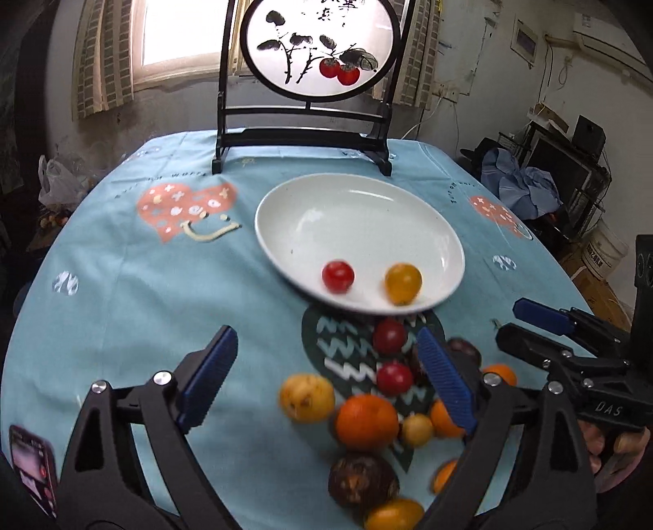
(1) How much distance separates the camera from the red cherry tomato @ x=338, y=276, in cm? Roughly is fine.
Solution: 23 cm
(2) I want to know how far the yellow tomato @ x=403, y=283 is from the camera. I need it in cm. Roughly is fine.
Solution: 22 cm
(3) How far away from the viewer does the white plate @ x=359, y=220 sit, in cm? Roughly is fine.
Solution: 34 cm
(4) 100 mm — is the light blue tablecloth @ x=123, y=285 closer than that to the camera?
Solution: no
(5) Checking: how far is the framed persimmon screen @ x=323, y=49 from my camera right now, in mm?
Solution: 350 mm
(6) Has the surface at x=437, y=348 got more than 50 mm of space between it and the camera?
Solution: yes
